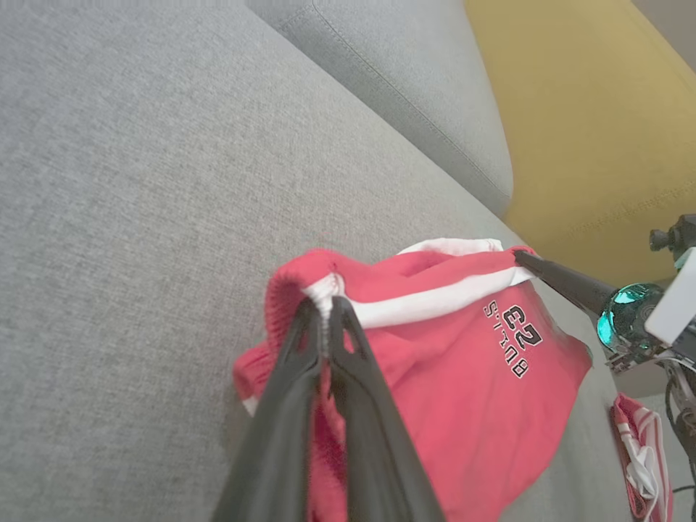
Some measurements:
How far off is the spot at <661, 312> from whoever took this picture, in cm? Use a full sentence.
From where the picture was taken, the spot at <661, 312> is about 24.5 centimeters away.
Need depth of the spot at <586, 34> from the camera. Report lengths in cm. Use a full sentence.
The estimated depth of the spot at <586, 34> from the camera is 84.3 centimeters.
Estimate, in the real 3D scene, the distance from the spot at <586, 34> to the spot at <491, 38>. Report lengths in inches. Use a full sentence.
The distance from the spot at <586, 34> to the spot at <491, 38> is 12.0 inches.
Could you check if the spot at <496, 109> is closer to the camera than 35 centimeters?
No.
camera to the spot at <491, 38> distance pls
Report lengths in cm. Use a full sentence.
The spot at <491, 38> has a depth from the camera of 108.6 centimeters.
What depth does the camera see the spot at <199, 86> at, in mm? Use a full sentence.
The estimated depth of the spot at <199, 86> from the camera is 184 millimeters.
